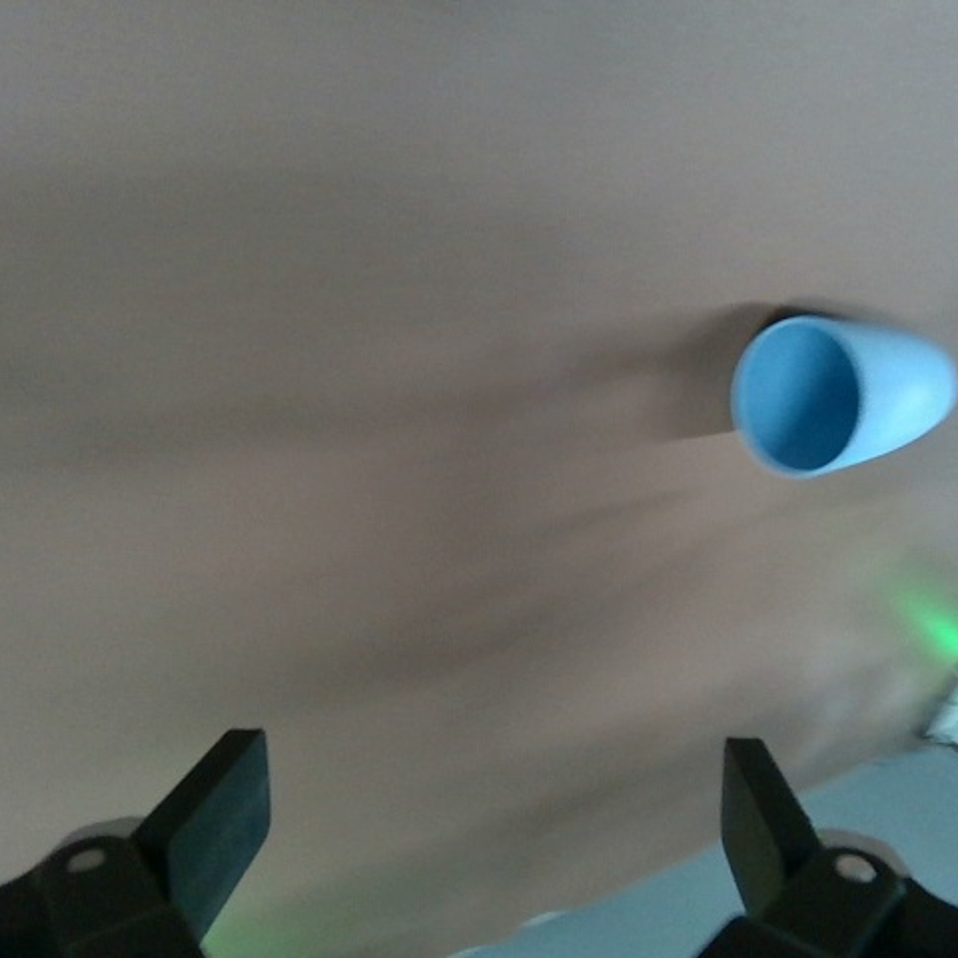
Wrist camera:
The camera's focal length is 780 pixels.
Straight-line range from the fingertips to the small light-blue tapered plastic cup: 32.1 centimeters.
